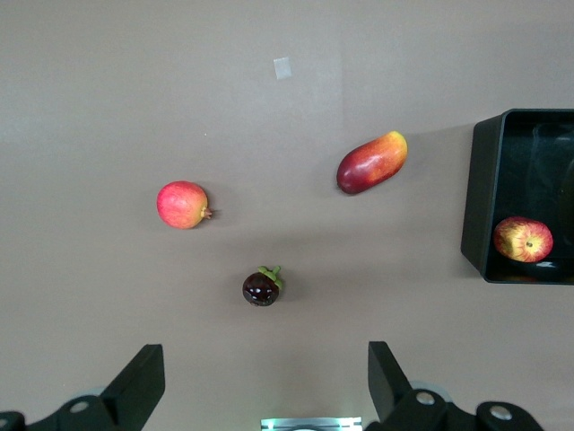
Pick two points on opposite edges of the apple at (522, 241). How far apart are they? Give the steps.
Real size ~ 6.7 cm
Opposite edges: (518, 261), (528, 218)
Size in the image = sqrt((528 - 518)**2 + (261 - 218)**2) = 44 px
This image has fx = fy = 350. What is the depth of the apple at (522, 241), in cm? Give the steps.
Distance = focal length * real size / size in the image = 350 * 6.7 / 44 = 53.3 cm
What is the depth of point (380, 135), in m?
0.56
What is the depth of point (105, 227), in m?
0.61
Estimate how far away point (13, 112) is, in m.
0.58
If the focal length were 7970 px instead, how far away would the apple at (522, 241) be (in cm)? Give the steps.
Distance = focal length * real size / size in the image = 7970 * 6.7 / 44 = 1213.6 cm
